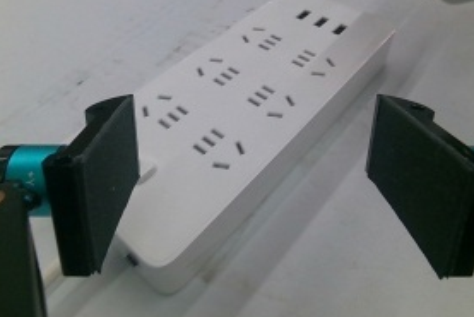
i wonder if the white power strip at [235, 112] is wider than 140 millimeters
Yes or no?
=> No.
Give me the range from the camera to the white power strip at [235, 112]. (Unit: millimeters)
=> 197 millimeters, roughly.
